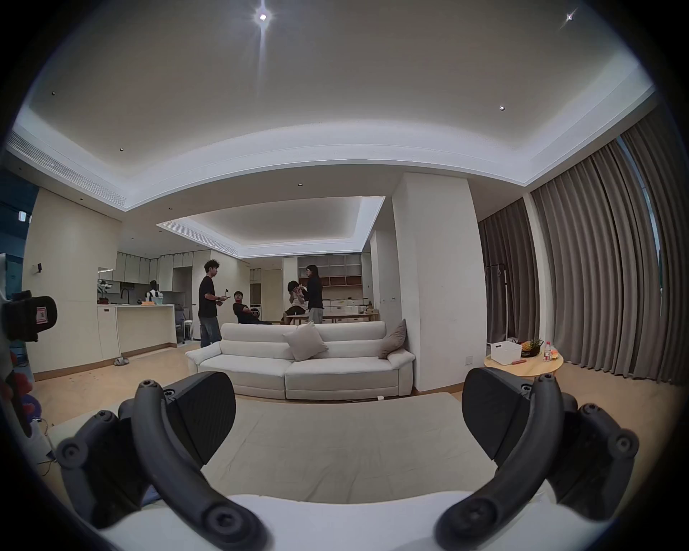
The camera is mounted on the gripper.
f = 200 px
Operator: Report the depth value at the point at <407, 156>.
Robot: It's roughly 1.87 m from the lens.
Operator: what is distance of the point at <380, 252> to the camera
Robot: Its depth is about 3.98 m.
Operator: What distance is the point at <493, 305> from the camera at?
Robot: 3.08 m or so.
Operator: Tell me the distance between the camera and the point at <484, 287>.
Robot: 1.84 m or so.
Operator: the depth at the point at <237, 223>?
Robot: 3.96 m.
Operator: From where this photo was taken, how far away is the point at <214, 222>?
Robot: Looks like 3.76 m.
